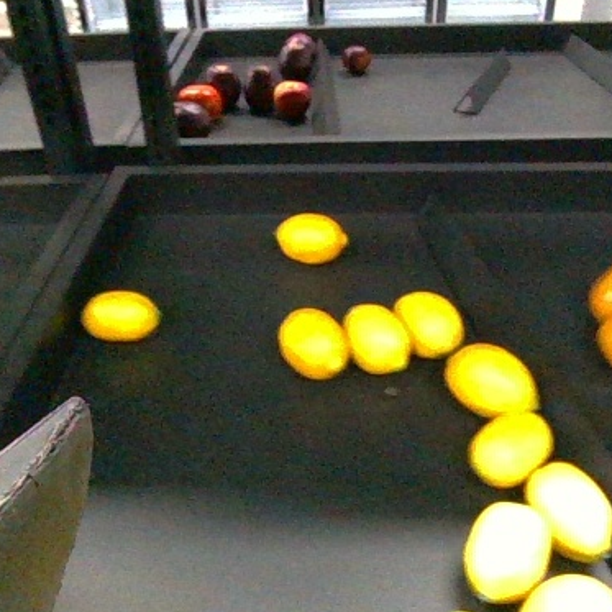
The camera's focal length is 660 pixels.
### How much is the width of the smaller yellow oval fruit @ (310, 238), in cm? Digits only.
6.6

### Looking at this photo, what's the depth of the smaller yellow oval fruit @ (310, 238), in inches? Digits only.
34.1

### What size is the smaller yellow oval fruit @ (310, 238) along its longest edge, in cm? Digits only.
9.5

